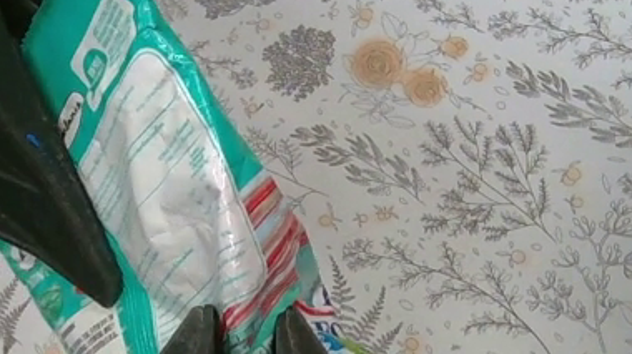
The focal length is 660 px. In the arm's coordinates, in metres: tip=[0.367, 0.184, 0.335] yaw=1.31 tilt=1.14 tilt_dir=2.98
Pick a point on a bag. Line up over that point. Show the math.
Bag: pixel (162, 162)
Going straight down, the gripper lands at: (247, 318)
Error right in the image: about -0.016 m
Error up in the image: about 0.034 m
Image right, in the arm's axes = (cos(yaw), sin(yaw)) = (cos(1.31), sin(1.31)) = (0.258, 0.966)
Image up, in the arm's axes = (-sin(yaw), cos(yaw)) = (-0.966, 0.258)
Move = error right * image right + error up * image up = -0.016 * (0.258, 0.966) + 0.034 * (-0.966, 0.258) = (-0.037, -0.007) m
New position = tip + move = (0.367, 0.184) + (-0.037, -0.007) = (0.330, 0.177) m
Length of the move = sqrt((-0.037)^2 + (-0.007)^2) = 0.038 m
Lined up already (within 0.02 m)? 0.038 >= 0.02, so no
